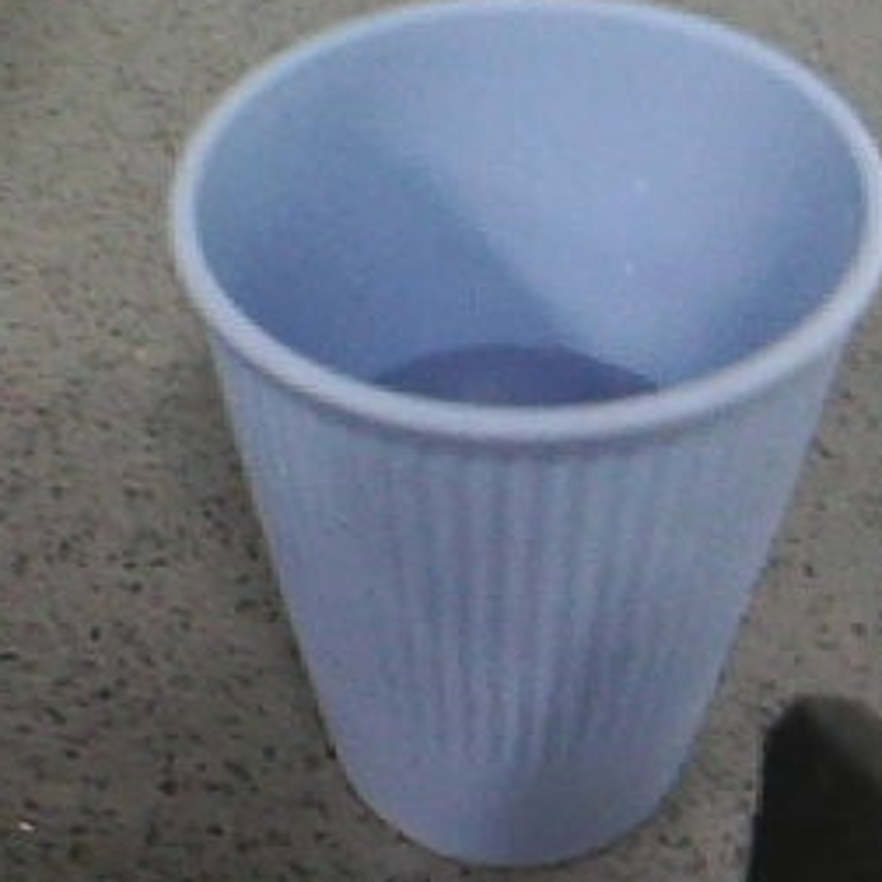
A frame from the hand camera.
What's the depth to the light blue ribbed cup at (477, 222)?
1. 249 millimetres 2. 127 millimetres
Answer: 1
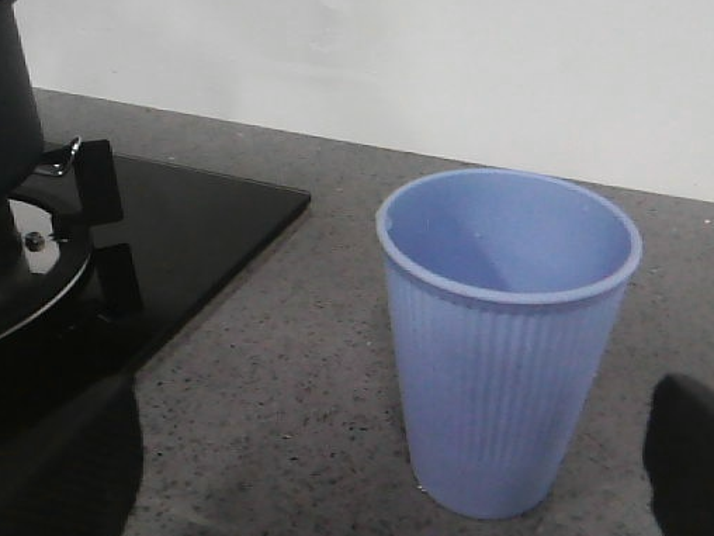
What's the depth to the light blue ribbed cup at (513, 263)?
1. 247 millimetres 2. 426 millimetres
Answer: 1
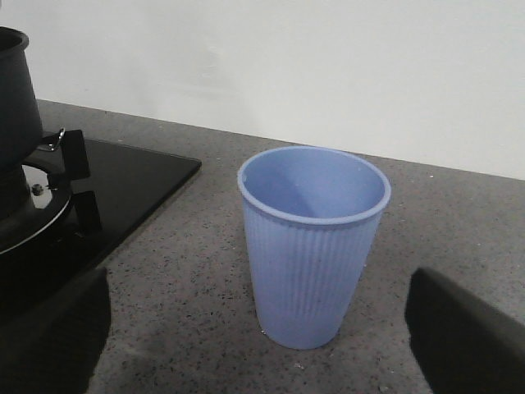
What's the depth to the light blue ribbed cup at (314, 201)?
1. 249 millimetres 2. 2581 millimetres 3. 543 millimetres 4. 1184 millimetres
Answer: 1
